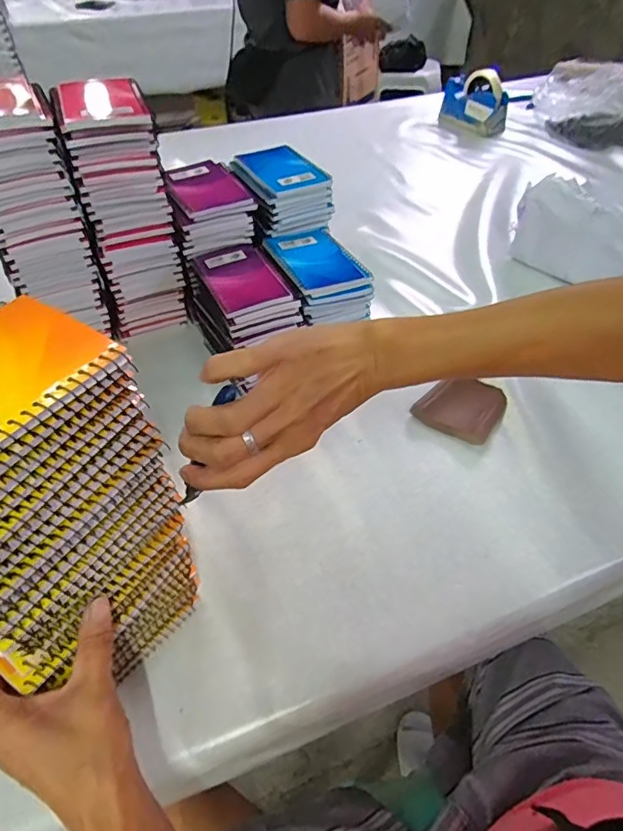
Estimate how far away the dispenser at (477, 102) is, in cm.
122.7
